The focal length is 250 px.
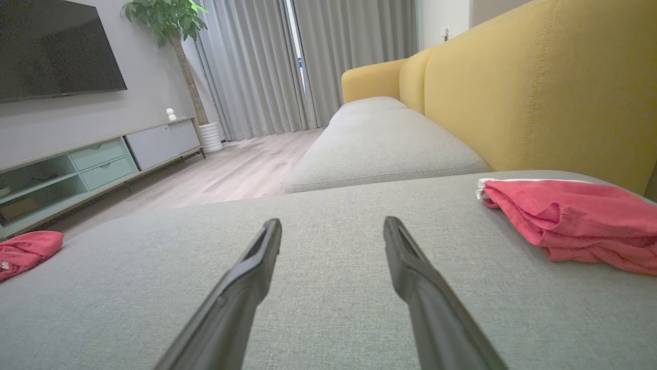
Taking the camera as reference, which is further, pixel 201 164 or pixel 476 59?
pixel 201 164

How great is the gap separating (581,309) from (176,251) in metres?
0.453

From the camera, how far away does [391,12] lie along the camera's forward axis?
3.079m

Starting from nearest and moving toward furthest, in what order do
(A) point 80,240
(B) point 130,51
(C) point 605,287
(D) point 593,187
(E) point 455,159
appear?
(C) point 605,287
(D) point 593,187
(A) point 80,240
(E) point 455,159
(B) point 130,51

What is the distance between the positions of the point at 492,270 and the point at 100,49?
3273 millimetres

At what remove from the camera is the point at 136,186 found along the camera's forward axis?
2.419 metres

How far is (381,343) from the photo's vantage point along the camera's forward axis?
19.6 centimetres

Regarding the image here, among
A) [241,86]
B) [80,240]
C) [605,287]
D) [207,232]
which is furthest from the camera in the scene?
[241,86]

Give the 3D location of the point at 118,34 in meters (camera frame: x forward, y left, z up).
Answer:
(2.435, 2.118, 1.721)

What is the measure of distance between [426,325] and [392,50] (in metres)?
3.869

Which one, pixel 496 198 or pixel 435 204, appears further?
pixel 435 204

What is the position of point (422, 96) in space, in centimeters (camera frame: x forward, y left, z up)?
(154.5, -57.9, 66.6)

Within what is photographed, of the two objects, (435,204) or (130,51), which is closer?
(435,204)

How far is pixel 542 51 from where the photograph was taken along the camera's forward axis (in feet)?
1.538

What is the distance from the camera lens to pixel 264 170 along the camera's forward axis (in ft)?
6.956

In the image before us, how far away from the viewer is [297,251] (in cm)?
30.9

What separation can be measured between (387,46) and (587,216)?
3.707 m

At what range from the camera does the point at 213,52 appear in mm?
3567

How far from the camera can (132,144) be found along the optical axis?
213.3cm

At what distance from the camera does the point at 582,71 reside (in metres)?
0.447

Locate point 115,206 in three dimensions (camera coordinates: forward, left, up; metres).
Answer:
(1.957, 1.685, -0.010)

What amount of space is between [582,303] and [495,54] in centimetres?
64.3

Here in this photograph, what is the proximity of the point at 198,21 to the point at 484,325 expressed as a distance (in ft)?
12.267
